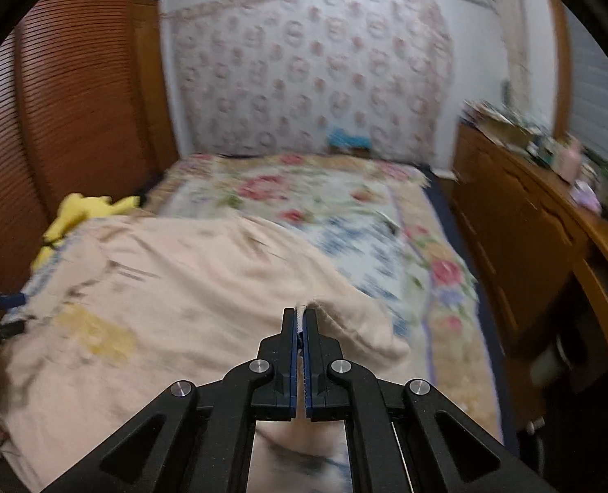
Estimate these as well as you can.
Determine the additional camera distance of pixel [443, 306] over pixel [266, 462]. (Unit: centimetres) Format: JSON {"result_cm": 42.8}
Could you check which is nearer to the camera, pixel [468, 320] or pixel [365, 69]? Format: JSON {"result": "pixel [468, 320]"}
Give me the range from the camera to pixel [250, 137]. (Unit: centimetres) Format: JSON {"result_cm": 200.1}
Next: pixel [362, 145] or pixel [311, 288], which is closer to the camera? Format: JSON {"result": "pixel [311, 288]"}
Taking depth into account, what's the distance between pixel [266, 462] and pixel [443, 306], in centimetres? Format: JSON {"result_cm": 58.1}
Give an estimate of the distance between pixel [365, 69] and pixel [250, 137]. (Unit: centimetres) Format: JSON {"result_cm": 110.6}
